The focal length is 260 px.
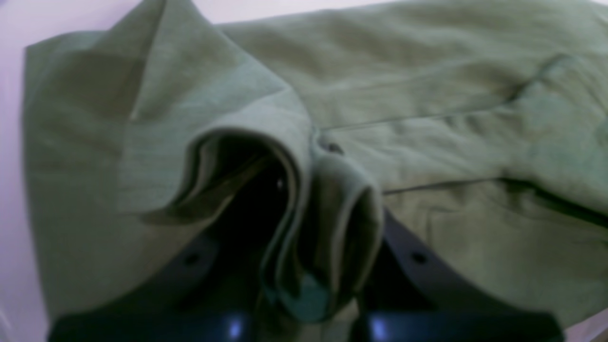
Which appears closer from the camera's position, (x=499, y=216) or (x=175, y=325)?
(x=175, y=325)

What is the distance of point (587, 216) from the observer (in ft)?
0.444

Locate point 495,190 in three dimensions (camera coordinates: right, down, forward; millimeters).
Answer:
(98, 9, 135)

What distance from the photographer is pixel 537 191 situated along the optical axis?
0.444 feet

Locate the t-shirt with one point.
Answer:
(427, 118)

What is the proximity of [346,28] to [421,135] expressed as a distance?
0.072 meters

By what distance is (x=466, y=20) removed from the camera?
0.499 feet

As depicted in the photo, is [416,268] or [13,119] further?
[13,119]

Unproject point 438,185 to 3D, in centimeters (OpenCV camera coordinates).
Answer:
(6.6, 0.6, 13.2)

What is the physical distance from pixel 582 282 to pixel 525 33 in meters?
0.143

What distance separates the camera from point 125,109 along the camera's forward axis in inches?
5.12

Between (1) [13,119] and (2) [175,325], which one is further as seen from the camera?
(1) [13,119]

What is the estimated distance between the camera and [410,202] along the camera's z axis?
13.0 cm

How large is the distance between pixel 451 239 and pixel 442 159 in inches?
1.62

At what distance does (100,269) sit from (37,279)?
0.031 meters

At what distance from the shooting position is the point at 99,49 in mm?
128

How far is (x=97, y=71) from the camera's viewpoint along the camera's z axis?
0.128 meters

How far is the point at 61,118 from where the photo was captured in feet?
0.410
